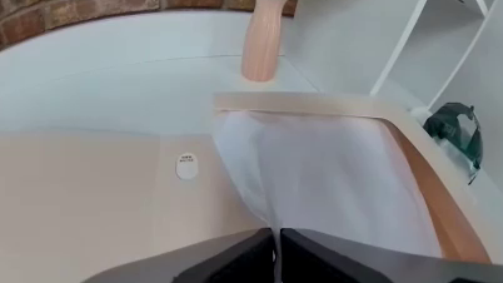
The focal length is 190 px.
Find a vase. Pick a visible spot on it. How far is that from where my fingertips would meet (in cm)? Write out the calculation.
Where the fingertips would meet: at (292, 222), depth: about 11.0 cm
Vase: at (264, 35), depth: about 24.9 cm
Forward = object depth - fingertip depth = 24.9 - 11.0 = 13.9 cm
Right of the fingertips: about -2.9 cm
Down from the fingertips: about -19.6 cm
Straight-line distance = sqrt(forward^2 + right^2 + down^2) = sqrt(13.9^2 + (-2.9)^2 + (-19.6)^2) = 24.2 cm
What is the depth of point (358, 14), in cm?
21.3
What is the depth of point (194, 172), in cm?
16.7
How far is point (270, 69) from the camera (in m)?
0.29
